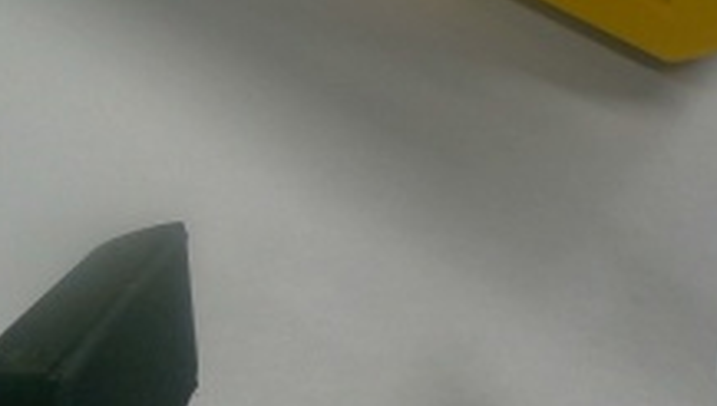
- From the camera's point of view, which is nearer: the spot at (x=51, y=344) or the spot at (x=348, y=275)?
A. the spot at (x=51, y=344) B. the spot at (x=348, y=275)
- A.
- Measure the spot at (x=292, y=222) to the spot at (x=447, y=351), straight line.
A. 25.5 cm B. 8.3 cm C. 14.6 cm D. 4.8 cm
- D.
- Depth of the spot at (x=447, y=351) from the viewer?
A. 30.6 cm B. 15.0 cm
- B.
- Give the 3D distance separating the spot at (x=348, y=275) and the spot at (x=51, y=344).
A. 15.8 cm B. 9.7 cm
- B.
